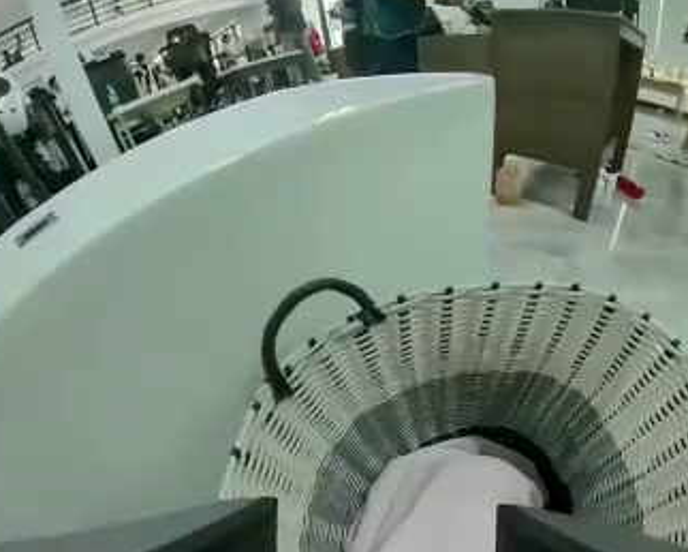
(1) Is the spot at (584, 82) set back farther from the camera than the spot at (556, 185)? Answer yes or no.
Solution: No
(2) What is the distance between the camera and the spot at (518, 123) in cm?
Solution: 110.1 centimetres
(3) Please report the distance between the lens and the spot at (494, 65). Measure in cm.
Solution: 106.2 centimetres
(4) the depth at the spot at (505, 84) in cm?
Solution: 106.9 centimetres
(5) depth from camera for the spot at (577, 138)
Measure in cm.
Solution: 95.5 centimetres
